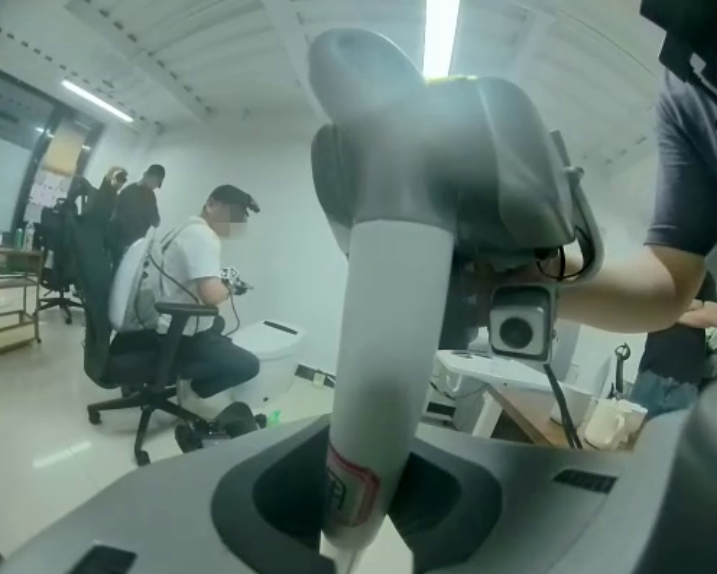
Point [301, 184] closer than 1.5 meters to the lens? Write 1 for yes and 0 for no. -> 0
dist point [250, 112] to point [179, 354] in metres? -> 3.13 meters
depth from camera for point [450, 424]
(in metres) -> 1.62 meters
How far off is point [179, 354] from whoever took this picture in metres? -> 0.75 meters
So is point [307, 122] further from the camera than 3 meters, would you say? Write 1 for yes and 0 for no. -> 0
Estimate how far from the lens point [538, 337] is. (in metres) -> 0.11 meters
